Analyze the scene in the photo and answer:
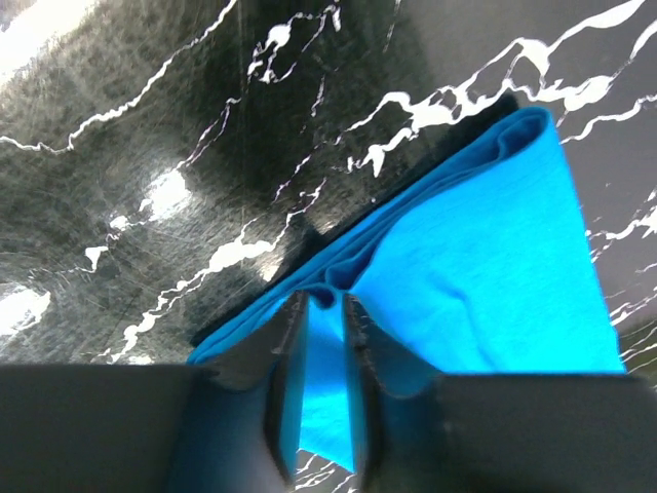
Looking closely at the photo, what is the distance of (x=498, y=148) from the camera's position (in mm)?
163

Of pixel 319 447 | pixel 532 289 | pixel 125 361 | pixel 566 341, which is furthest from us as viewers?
pixel 566 341

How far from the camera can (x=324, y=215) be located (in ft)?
0.556

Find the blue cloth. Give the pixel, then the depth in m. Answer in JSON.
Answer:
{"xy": [473, 276], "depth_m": 0.213}

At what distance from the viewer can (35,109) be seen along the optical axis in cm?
12.1

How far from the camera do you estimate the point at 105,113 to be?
4.96 inches

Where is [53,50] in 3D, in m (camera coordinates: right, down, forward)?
(-0.079, -0.057, 0.113)

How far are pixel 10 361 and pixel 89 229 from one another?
78 millimetres

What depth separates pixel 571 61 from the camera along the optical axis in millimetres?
158

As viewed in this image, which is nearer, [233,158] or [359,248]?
[233,158]

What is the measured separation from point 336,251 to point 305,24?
0.090 metres

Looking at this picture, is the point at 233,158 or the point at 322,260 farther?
the point at 322,260

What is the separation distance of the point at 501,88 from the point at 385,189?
60 mm

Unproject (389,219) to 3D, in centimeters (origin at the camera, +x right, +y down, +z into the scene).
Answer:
(2.6, -1.3, 17.3)

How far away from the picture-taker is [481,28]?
14.1cm

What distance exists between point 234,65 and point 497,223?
13.8 centimetres

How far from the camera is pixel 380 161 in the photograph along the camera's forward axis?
0.529 ft

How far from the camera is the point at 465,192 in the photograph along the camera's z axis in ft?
0.561
